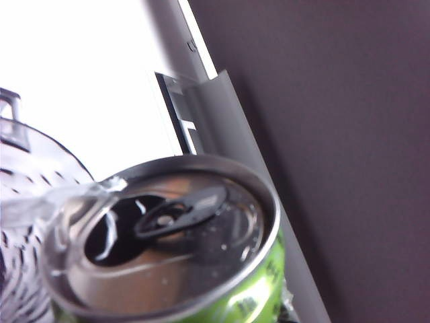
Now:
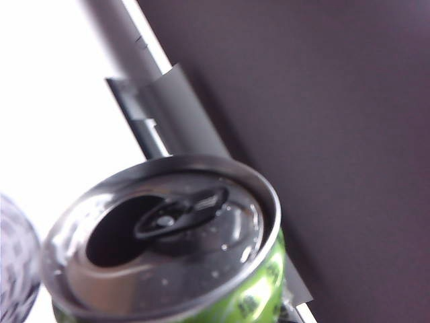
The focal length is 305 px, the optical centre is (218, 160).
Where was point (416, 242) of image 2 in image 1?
out of view
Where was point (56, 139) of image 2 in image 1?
[106, 123]
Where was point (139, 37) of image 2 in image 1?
[191, 39]
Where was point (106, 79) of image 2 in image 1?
[155, 73]
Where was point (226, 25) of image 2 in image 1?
[280, 37]
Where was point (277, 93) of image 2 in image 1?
[324, 111]
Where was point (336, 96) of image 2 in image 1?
[387, 121]
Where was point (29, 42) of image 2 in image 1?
[92, 27]
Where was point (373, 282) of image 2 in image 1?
[401, 320]
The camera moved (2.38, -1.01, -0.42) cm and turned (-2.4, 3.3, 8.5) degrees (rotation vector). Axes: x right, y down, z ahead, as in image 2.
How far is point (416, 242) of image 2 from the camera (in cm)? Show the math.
Same point in image 1: out of view, so can't triangulate
Depth ≈ 34.2 cm
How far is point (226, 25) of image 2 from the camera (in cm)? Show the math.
Same point in image 1: (280, 37)
Lens distortion: small
Without the rotation = (280, 37) rotated by (2.4, -3.3, -8.5) degrees = (243, 16)
Parallax in x = 243 - 226 = 17 px
Pixels from centre = 243 - 218 = 25 px
Depth = (focal length × move right - pixels from centre × move ahead) / parallax = (305 × 2.38 - 25 × (-0.42)) / 17 = (725.9 - (-10.5)) / 17 = 736.4 / 17 = 43.3 cm
